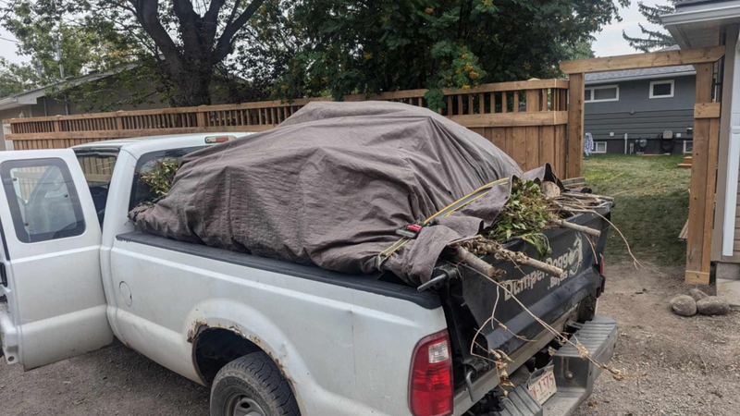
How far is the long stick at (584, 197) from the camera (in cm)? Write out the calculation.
Edges: (562, 194), (614, 200)
True size: about 31.3 cm
Size in the image = sqrt((614 - 562)^2 + (200 - 194)^2) = 52 px
Focal length: about 540 px
Distance from the camera = focal length * true size / size in the image = 540 * 31.3 / 52 = 325.0 cm
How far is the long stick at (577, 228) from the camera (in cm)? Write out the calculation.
Edges: (553, 221), (600, 234)
True size: about 23.0 cm
Size in the image = sqrt((600 - 553)^2 + (234 - 221)^2) = 49 px
Distance from the camera = focal length * true size / size in the image = 540 * 23.0 / 49 = 253.5 cm
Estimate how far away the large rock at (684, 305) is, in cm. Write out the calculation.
Edges: (669, 305), (696, 305)
True size: about 25.5 cm
Size in the image = 696 - 669 = 27 px
Distance from the camera = focal length * true size / size in the image = 540 * 25.5 / 27 = 510.0 cm
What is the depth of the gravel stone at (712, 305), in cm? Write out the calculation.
Edges: (696, 306), (729, 304)
True size: about 30.5 cm
Size in the image = sqrt((729 - 696)^2 + (306 - 304)^2) = 33 px
Distance from the camera = focal length * true size / size in the image = 540 * 30.5 / 33 = 499.1 cm
